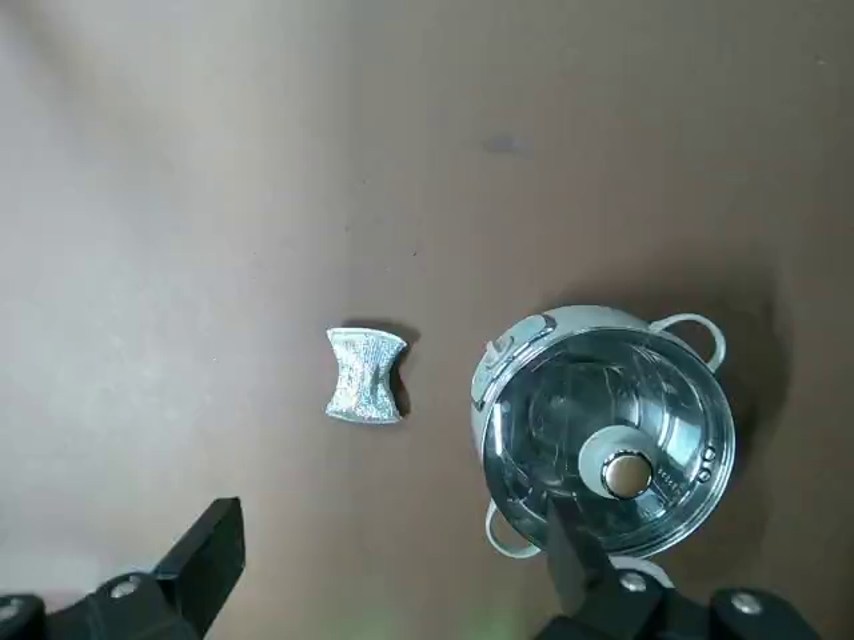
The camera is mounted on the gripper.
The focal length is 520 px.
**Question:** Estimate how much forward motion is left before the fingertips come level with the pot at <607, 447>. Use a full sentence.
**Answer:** Depth-wise, along the approach, the pot at <607, 447> lies in front of the fingers by 28.3 centimeters.

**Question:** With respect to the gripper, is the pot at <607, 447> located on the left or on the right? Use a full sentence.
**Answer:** Relative to the end effector, the pot at <607, 447> falls on the right.

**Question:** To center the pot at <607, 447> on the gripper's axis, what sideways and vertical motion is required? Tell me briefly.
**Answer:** Move the gripper 16.3 centimeters right and 8.7 centimeters down.

